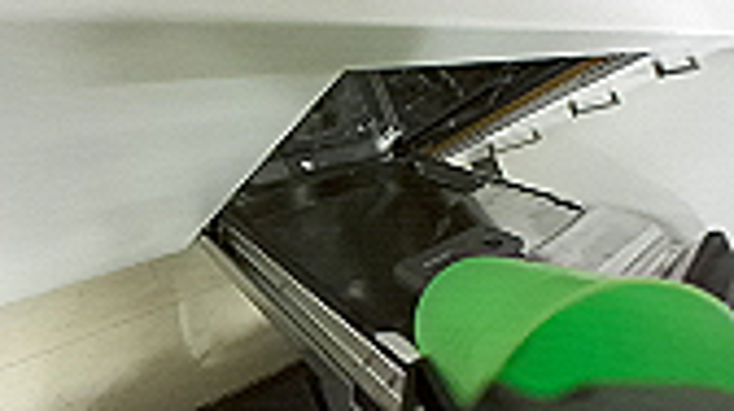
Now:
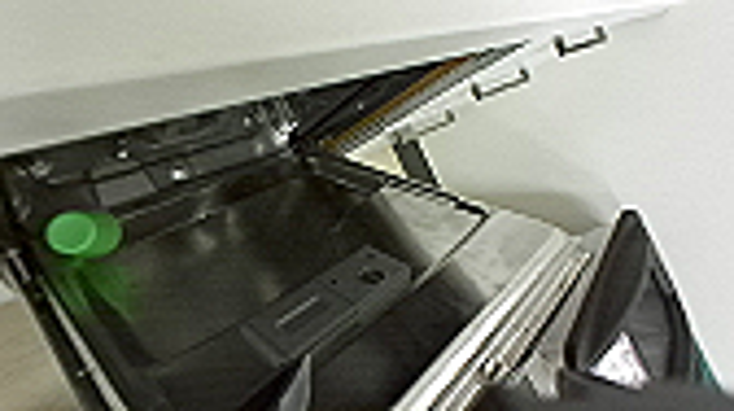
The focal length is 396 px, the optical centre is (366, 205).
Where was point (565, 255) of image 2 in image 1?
[662, 245]
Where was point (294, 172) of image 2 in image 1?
[402, 172]
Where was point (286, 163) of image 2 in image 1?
[390, 165]
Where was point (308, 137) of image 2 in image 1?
[410, 144]
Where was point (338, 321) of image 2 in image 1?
hidden
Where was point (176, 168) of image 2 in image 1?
[306, 159]
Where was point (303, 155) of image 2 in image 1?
[405, 159]
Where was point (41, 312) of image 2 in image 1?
[225, 251]
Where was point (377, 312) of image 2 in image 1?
hidden
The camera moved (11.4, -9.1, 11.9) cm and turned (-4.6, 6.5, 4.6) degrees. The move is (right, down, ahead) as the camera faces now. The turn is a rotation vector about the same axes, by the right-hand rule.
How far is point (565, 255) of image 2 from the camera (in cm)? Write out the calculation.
Match in image 1: (662, 245)
Lens distortion: small
Corrected for the turn = (662, 245) rotated by (4.6, -6.5, -4.6) degrees = (597, 191)
Disparity in y = 191 - 255 = -64 px
Pixels from centre = 191 - 205 = -14 px
Depth = (focal length × move down - pixels from centre × move ahead) / disparity = (396 × (-9.1) - (-14) × 11.9) / (-64) = (-3603.6 - (-166.6)) / (-64) = -3437 / (-64) = 53.7 cm
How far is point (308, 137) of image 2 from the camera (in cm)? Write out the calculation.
Match in image 1: (410, 144)
Lens distortion: small
Corrected for the turn = (410, 144) rotated by (4.6, -6.5, -4.6) degrees = (359, 110)
Disparity in x = 359 - 308 = 51 px
Pixels from centre = 359 - 366 = -7 px
Depth = (focal length × move right - pixels from centre × move ahead) / disparity = (396 × 11.4 - (-7) × 11.9) / 51 = (4514.4 - (-83.3)) / 51 = 4597.7 / 51 = 90.2 cm
